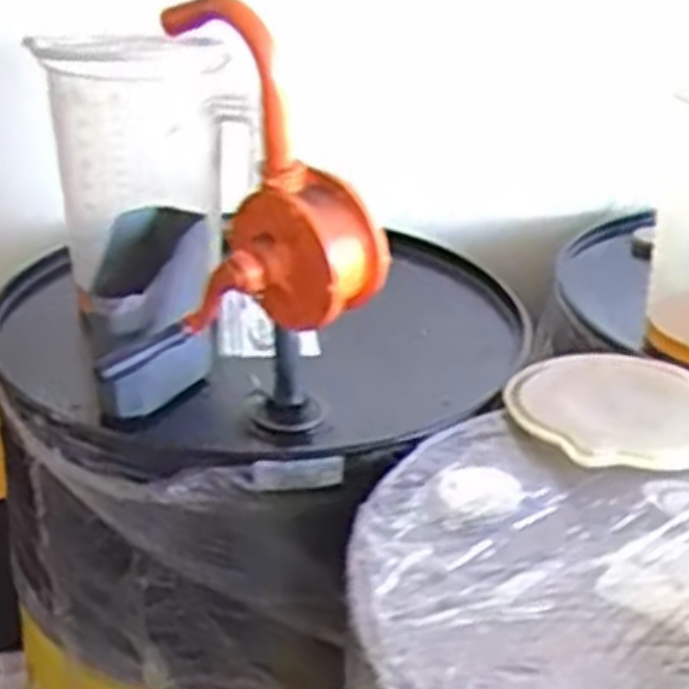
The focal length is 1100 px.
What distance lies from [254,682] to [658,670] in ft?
1.365

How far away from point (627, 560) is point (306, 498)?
26.9 cm

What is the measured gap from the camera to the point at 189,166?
3.478 ft

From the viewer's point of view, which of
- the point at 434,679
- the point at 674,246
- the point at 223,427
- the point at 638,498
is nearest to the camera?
the point at 434,679

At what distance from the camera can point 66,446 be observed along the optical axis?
3.115 ft

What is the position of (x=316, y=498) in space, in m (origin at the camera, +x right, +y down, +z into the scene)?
(-0.024, 0.131, 0.929)

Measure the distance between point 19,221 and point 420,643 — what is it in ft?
3.643

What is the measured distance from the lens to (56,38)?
44.28 inches

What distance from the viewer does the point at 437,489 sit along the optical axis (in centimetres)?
87.2

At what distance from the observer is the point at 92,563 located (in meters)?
0.982

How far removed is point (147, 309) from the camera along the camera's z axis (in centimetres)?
93.8

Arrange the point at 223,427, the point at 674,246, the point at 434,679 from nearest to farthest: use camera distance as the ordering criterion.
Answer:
the point at 434,679 < the point at 223,427 < the point at 674,246

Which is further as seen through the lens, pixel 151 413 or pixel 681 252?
pixel 681 252

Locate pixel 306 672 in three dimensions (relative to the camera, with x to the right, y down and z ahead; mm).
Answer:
(-35, 298, 992)

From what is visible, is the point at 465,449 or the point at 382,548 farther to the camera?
the point at 465,449

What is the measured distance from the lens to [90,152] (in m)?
1.023

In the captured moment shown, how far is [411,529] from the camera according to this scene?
823mm

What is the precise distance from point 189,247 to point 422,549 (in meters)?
0.335

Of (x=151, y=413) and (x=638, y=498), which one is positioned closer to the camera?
(x=638, y=498)

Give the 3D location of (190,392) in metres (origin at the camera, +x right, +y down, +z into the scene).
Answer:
(-0.141, 0.044, 1.000)

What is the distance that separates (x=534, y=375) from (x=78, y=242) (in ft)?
1.699

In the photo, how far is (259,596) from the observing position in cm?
96.6

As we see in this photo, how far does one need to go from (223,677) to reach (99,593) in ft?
0.459
